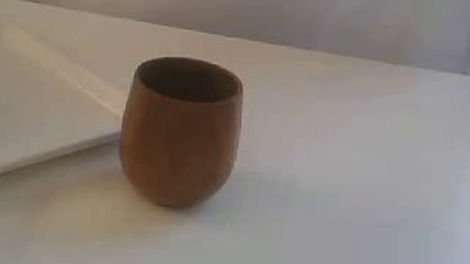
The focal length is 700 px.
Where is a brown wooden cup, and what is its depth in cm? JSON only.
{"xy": [182, 117], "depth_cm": 39.7}
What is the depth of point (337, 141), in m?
0.549
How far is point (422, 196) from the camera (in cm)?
49.6
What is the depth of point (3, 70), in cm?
58.0
